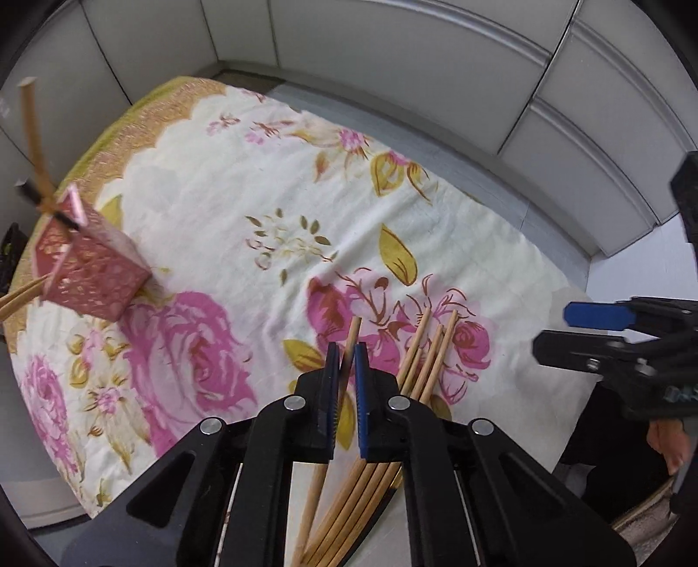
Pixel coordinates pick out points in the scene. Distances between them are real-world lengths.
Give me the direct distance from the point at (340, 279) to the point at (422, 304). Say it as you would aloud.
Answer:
Six centimetres.
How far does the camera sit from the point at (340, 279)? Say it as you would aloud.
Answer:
Twenty centimetres.
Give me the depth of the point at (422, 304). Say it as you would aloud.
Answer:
Nineteen centimetres.
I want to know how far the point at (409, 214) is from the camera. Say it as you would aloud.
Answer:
Twenty-two centimetres.
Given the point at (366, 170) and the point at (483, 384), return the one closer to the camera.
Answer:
The point at (483, 384).
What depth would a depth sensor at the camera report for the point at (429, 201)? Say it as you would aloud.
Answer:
Twenty-two centimetres.
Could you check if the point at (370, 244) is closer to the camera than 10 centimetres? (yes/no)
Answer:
No.
